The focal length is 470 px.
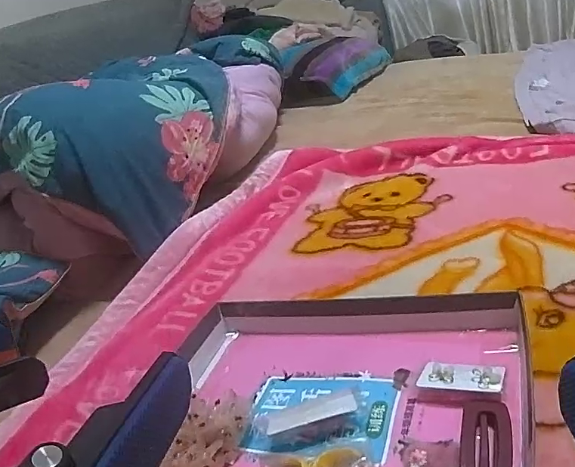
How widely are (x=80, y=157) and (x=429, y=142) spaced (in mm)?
553

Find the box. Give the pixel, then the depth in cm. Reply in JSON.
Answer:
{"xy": [372, 306], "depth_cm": 41.1}

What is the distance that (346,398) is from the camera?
0.331 m

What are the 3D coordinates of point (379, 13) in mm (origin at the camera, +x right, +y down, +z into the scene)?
(495, -1288, 2452)

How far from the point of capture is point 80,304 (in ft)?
2.290

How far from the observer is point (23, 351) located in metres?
0.586

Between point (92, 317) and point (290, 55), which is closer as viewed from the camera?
point (92, 317)

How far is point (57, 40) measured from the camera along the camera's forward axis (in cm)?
145.6

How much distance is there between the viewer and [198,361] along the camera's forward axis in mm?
440

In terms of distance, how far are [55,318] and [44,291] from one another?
0.092 metres

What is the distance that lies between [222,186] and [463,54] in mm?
1973

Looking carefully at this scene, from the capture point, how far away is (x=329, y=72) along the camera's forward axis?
4.463 feet

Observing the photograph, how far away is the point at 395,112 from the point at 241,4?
2021mm

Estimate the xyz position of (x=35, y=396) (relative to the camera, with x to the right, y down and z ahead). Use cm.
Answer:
(-11.2, 6.9, 17.2)

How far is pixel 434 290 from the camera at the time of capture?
0.446 metres

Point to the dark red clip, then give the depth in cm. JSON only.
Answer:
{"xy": [485, 462], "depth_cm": 23.6}

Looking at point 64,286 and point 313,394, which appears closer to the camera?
point 313,394

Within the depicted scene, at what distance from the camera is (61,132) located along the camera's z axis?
1.903ft

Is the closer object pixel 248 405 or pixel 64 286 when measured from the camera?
pixel 248 405
